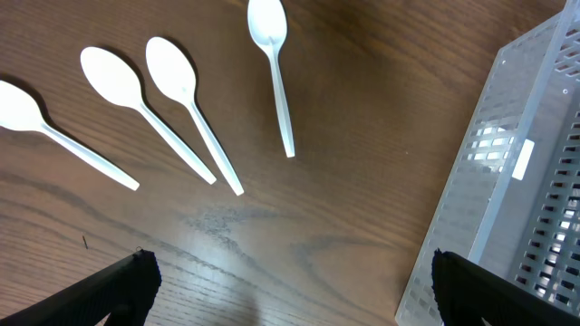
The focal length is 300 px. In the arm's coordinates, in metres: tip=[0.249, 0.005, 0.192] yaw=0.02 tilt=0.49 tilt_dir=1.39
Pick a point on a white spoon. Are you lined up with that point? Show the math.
White spoon: at (266, 16)
Going straight down, the gripper lands at: (269, 200)
Error right in the picture: about -0.006 m
Error up in the picture: about 0.182 m
Picture right, in the arm's axes = (cos(yaw), sin(yaw)) = (cos(0.02), sin(0.02)) = (1.000, 0.020)
Picture up, in the arm's axes = (-sin(yaw), cos(yaw)) = (-0.020, 1.000)
Move = error right * picture right + error up * picture up = -0.006 * (1.000, 0.020) + 0.182 * (-0.020, 1.000) = (-0.010, 0.182) m
Goal = tip + move = (0.249, 0.005) + (-0.010, 0.182) = (0.239, 0.187) m
Length of the move = sqrt((-0.010)^2 + 0.182^2) = 0.182 m
Lined up (within 0.02 m)? 0.182 >= 0.02, so no
